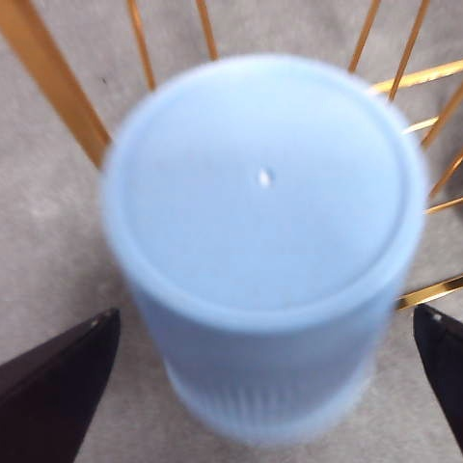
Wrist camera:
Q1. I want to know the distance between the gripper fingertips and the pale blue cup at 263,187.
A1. 6.1 cm.

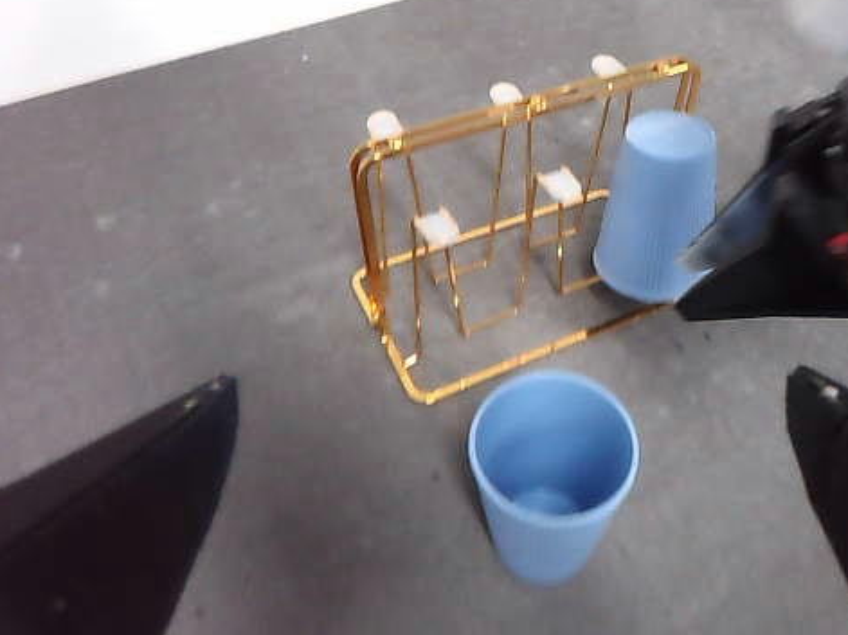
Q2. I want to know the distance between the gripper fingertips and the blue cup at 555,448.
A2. 34.4 cm.

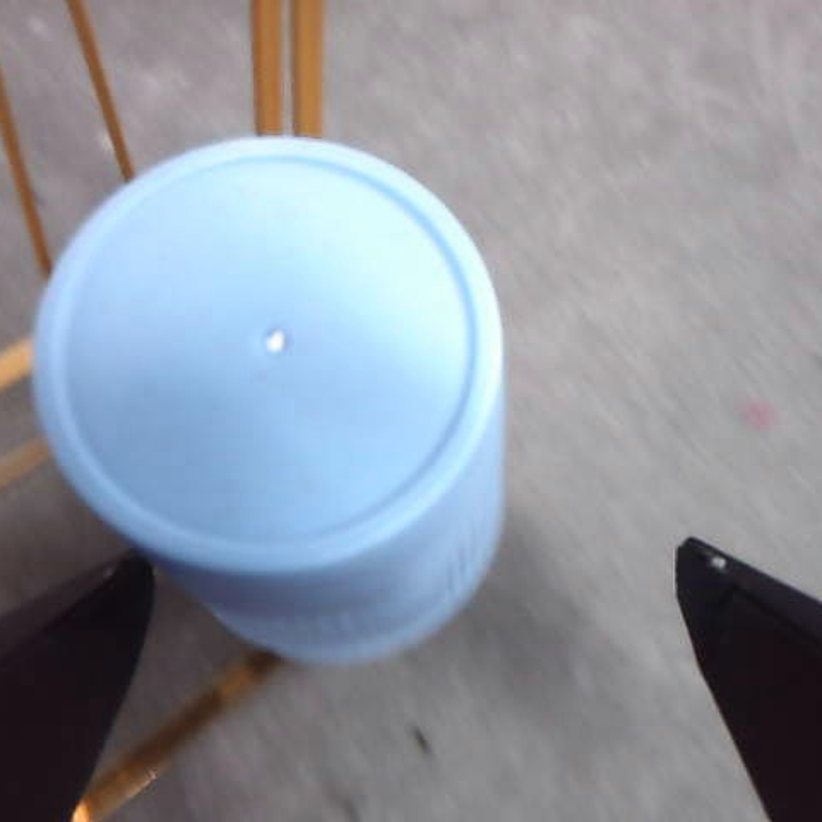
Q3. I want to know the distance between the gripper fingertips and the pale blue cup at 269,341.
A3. 5.1 cm.

